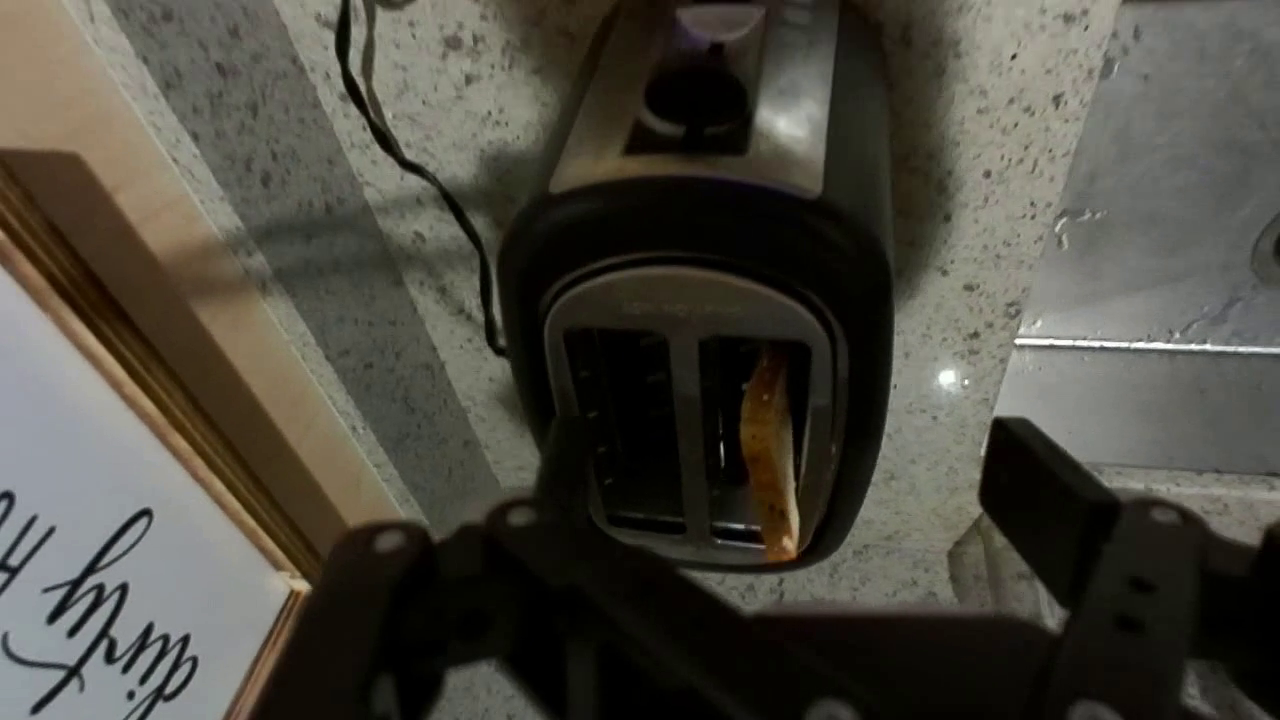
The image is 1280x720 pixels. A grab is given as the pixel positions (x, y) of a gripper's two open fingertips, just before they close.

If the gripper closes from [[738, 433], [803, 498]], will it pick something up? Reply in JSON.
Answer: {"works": false, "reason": "too_narrow"}

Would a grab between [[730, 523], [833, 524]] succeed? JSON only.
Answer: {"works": true}

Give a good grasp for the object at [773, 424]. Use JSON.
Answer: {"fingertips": [[732, 484], [820, 487]]}

